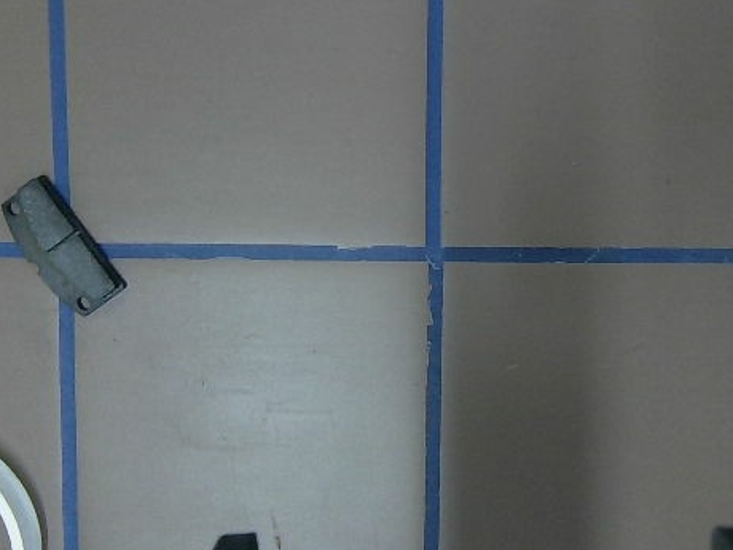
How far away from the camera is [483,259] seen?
1.569 feet

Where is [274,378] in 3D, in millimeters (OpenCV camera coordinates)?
(-60, 68, 493)

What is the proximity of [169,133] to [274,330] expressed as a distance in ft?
0.472

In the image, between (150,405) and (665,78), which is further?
(150,405)

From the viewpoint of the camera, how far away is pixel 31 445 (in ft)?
1.666

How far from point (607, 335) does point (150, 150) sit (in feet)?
1.052

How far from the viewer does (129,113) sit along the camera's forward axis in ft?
1.599

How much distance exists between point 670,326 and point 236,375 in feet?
0.943

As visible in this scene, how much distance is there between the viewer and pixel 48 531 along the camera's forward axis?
51.1 cm

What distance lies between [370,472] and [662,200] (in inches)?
10.34

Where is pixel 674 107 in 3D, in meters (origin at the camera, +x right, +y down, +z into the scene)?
(0.198, -0.108, 0.463)

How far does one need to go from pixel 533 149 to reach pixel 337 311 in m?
0.165

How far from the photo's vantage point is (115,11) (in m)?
0.483

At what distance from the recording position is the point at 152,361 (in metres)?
0.498

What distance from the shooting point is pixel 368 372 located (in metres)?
0.489

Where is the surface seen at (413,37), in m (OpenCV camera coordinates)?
(0.030, -0.151, 0.471)

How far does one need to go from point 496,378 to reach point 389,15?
9.62 inches

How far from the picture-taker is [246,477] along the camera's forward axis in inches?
19.67

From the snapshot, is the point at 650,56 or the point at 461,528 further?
the point at 461,528

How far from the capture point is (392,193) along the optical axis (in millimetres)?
479
